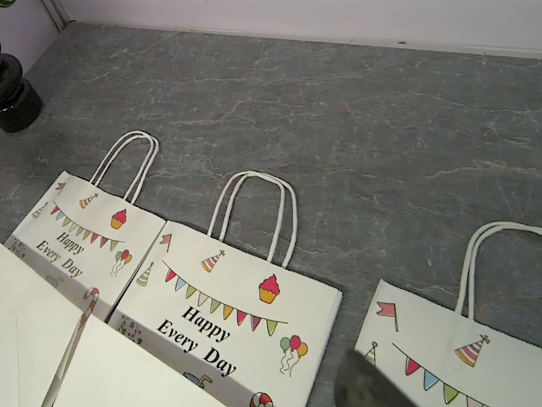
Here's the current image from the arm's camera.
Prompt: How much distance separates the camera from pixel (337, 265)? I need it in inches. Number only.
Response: 19.4

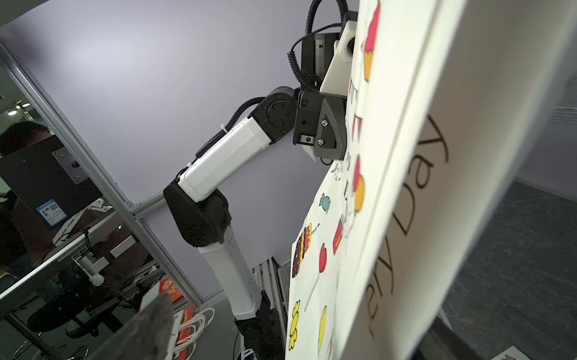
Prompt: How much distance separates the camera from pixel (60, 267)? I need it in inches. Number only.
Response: 30.3

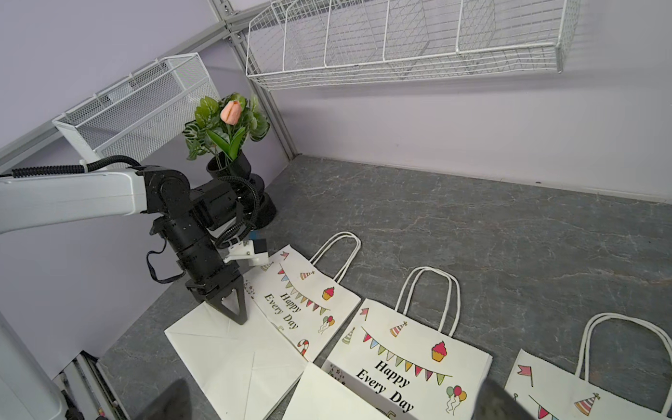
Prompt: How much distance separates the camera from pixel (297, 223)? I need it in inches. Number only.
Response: 30.7

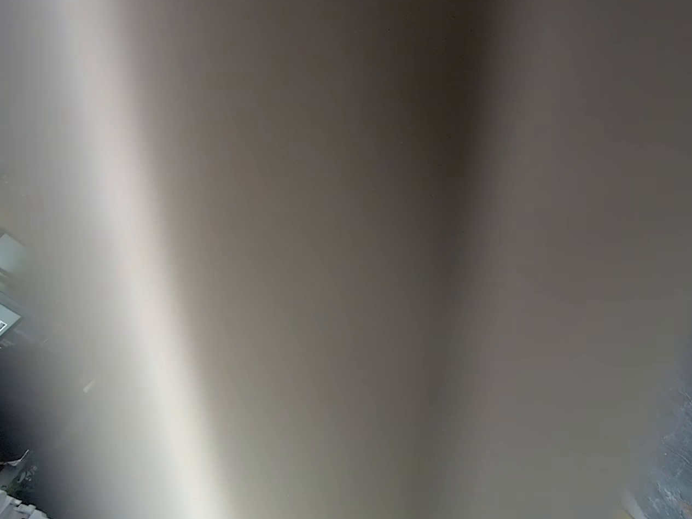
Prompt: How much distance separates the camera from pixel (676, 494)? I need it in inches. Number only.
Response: 15.8

